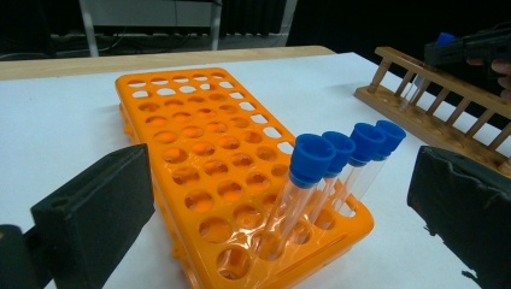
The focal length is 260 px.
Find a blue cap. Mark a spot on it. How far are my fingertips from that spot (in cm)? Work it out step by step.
Where the fingertips would meet: pixel (277, 162), depth ≈ 11.4 cm
Blue cap: pixel (342, 142), depth ≈ 12.4 cm
Forward = object depth - fingertip depth = 12.4 - 11.4 = 1.0 cm
Right of the fingertips ≈ 3.2 cm
Down from the fingertips ≈ -0.9 cm
Distance = sqrt(forward^2 + right^2 + down^2) = sqrt(1.0^2 + 3.2^2 + (-0.9)^2) = 3.5 cm
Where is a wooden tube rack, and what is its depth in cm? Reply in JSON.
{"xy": [435, 130], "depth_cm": 37.5}
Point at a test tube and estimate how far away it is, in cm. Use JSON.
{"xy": [312, 153], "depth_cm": 10.7}
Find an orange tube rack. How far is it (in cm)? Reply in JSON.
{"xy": [217, 140], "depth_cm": 21.5}
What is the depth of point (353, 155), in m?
0.136
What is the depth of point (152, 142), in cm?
19.8
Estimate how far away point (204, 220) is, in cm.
15.6
